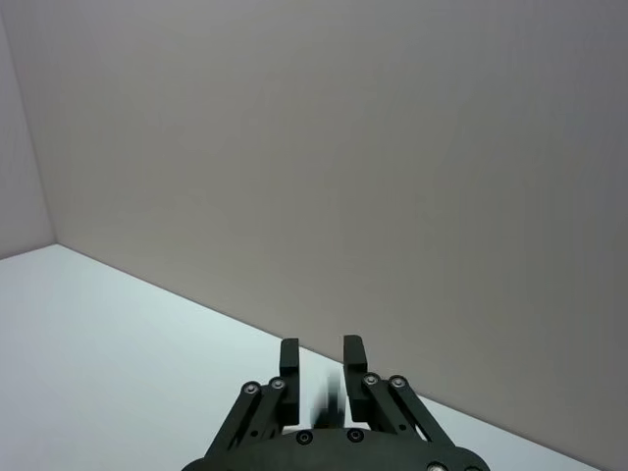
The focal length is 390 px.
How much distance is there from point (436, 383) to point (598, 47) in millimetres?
330

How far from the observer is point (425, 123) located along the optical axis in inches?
13.10

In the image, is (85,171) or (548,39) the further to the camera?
(85,171)

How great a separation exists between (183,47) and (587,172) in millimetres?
415

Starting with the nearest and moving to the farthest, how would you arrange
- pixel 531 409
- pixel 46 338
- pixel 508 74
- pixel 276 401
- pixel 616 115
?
pixel 276 401 → pixel 616 115 → pixel 508 74 → pixel 531 409 → pixel 46 338

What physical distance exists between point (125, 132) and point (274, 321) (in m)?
0.336

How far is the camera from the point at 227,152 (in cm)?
46.0

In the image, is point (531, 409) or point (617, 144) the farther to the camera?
point (531, 409)

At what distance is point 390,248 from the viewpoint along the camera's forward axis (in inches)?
15.39

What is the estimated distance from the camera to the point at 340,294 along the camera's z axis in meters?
0.444

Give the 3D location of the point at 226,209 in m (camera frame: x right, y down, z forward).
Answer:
(-0.108, -0.034, 0.494)

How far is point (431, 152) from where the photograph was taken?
1.110 feet

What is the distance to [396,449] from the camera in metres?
0.093

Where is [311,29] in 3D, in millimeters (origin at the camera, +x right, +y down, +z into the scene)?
(1, -192, 357)

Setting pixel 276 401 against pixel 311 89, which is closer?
pixel 276 401

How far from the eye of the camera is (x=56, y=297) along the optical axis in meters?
0.583

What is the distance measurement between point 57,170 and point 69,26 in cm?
26.2

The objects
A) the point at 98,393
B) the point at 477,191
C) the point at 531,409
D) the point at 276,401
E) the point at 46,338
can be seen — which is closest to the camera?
the point at 276,401

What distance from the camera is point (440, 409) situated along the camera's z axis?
0.410 metres

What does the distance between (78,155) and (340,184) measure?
18.66 inches

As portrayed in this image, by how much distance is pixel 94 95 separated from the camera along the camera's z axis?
0.547 meters

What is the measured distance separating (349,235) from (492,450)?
24.7 centimetres

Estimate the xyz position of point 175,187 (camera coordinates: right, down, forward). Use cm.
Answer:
(-18.6, -6.6, 52.8)
